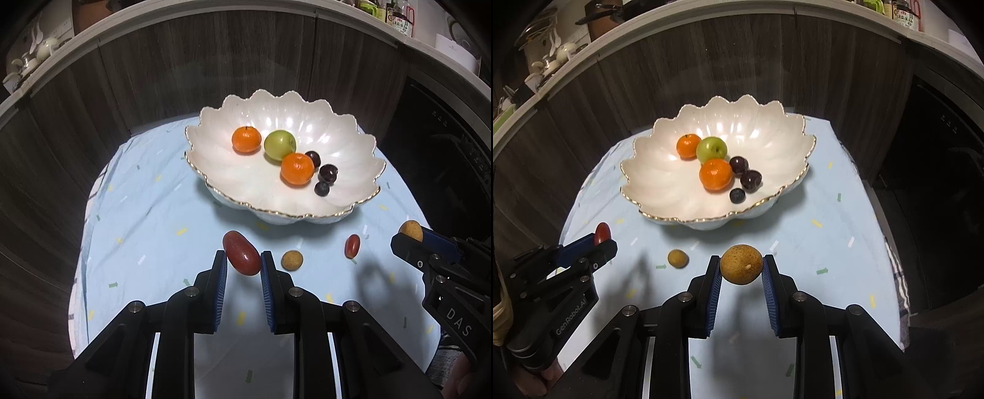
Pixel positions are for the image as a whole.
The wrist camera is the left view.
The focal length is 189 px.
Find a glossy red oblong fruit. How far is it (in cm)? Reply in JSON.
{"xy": [241, 257], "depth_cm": 11.7}
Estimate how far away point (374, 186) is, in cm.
18.4
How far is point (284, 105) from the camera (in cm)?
32.2
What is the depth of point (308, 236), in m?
0.220
